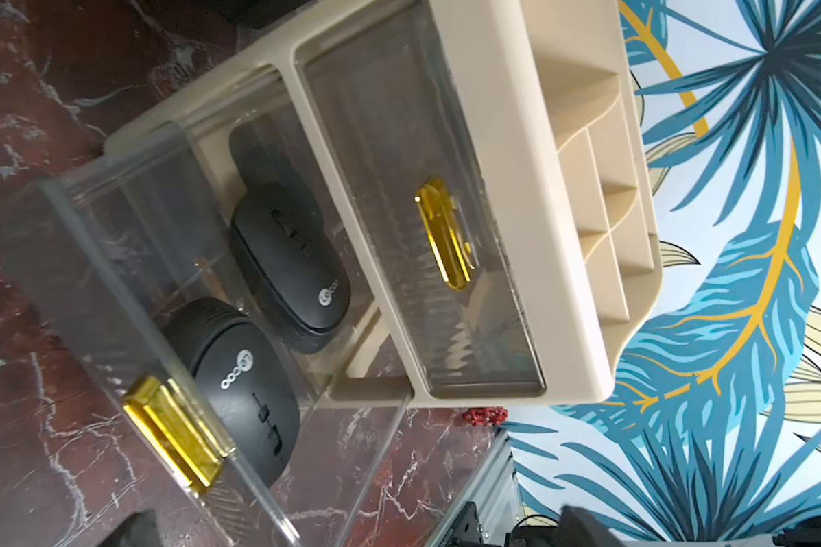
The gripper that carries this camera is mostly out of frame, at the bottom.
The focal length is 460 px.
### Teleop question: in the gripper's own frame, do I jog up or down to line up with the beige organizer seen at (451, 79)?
Move up.

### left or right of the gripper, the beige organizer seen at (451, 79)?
Should be right.

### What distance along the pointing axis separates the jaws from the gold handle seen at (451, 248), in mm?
That'd be 124 mm.

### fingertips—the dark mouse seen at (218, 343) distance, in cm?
approx 13.0 cm

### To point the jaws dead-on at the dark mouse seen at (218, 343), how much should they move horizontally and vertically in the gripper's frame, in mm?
It's 62 mm to the left and 34 mm down in the gripper's frame.

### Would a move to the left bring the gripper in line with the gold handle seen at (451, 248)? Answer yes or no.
no

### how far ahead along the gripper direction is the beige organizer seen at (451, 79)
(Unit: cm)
12.9 cm along the approach axis.

